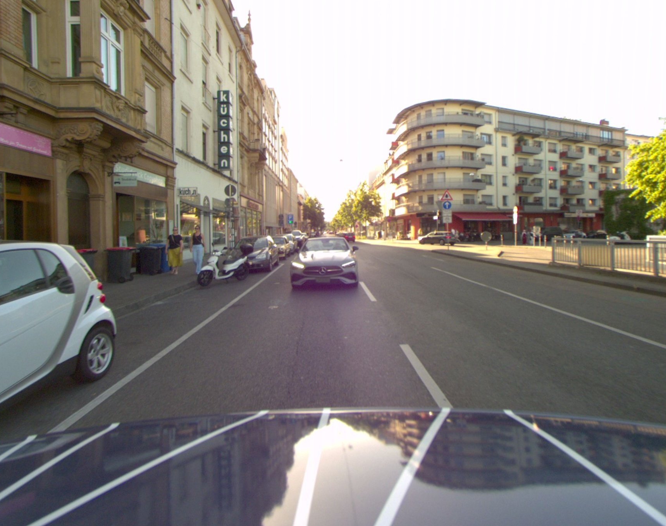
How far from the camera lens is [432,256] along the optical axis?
2144 cm

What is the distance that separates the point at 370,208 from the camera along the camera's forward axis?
6325 centimetres

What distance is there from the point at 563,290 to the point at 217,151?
1928 centimetres

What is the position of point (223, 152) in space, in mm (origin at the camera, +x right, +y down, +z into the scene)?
(-6543, -6580, 20383)

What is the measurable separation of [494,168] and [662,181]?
106 ft

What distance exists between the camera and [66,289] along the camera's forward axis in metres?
3.63

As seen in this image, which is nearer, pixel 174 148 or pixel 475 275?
pixel 475 275

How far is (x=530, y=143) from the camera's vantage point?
50.8m

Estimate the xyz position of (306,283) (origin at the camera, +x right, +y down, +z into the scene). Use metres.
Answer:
(-0.70, 0.50, 9.26)

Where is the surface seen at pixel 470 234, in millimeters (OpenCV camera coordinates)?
(17050, -3590, 43916)

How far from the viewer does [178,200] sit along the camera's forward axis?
51.7 ft

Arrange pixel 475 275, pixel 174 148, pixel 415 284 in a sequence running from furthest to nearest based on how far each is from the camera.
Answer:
pixel 174 148
pixel 475 275
pixel 415 284

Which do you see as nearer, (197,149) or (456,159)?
(197,149)

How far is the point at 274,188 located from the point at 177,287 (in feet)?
120

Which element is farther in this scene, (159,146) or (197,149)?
(197,149)

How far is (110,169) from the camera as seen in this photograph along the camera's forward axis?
10.5 meters

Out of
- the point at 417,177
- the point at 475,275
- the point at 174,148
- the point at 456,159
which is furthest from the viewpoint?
the point at 417,177

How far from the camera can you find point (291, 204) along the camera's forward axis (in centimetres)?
6563

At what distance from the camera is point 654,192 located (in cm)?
1902

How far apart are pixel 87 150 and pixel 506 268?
51.2ft

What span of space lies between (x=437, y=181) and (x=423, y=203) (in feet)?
11.5

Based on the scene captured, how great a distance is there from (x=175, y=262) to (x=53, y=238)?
170 inches

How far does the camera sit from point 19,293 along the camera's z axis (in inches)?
130
